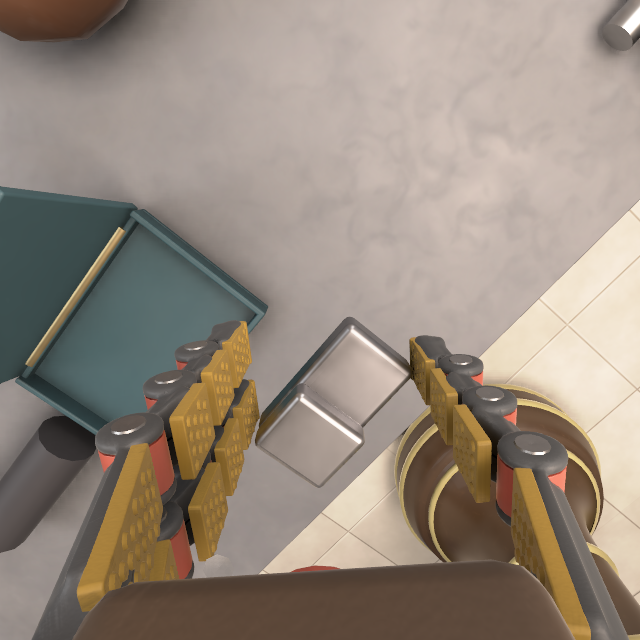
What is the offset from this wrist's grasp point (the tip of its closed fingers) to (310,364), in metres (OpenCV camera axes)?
(-0.008, -0.007, 0.007)

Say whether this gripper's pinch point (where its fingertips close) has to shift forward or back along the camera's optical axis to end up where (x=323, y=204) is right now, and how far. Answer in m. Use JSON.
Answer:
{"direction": "forward", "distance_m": 0.223}

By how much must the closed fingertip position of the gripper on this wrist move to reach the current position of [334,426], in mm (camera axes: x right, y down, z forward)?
(1, 16, -1)

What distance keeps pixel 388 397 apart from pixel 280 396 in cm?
4.4

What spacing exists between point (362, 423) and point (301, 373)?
32 millimetres

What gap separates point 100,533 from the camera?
71mm

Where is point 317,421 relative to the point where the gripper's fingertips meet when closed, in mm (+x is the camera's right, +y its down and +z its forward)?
(-5, 14, -1)

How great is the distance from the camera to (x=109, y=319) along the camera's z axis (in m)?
0.41

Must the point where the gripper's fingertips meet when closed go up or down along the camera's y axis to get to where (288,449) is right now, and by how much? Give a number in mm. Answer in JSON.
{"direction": "down", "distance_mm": 26}

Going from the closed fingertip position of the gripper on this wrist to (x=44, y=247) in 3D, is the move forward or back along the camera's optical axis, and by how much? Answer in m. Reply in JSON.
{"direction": "forward", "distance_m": 0.143}

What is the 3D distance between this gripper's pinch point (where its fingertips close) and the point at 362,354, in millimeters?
16

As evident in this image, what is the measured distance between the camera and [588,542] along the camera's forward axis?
0.90 metres

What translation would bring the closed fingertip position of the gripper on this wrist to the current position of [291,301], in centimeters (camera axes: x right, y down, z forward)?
(-3.1, -4.1, 25.0)

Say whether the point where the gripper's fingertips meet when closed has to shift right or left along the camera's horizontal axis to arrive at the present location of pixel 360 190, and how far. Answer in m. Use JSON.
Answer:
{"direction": "right", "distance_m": 0.031}

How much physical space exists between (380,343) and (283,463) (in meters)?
0.06

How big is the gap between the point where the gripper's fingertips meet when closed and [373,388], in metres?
0.02

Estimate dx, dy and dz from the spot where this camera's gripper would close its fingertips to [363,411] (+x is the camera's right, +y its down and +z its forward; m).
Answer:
(0.013, 0.012, 0.010)

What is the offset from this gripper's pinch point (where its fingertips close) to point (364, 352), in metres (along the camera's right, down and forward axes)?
(0.013, -0.012, 0.002)

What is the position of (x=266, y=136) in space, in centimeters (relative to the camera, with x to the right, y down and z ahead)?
(-4.5, -15.5, 37.4)

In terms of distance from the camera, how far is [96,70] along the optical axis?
1.181 ft
